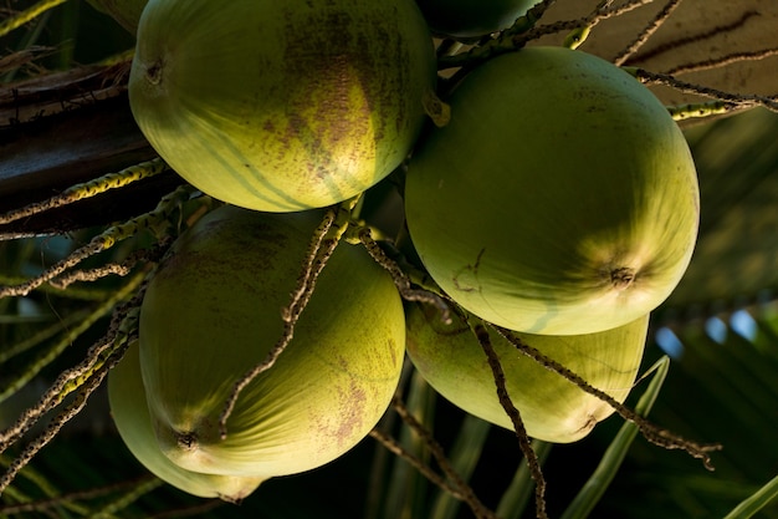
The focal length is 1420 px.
- the coconut stem located at (298, 298) tip-to-tip length: 187 millimeters
- breadth of the coconut stem located at (298, 298): 11 millimeters
- estimated width of the green coconut located at (554, 194): 186 millimeters
- estimated 3D distance, the coconut stem located at (298, 298) to the green coconut located at (554, 194): 177 millimeters
